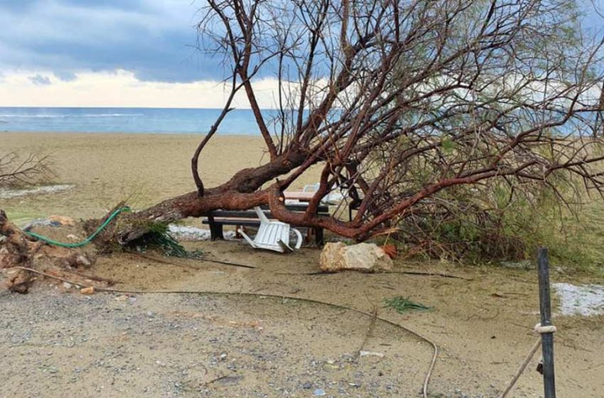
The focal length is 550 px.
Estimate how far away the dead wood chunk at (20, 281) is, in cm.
446.5
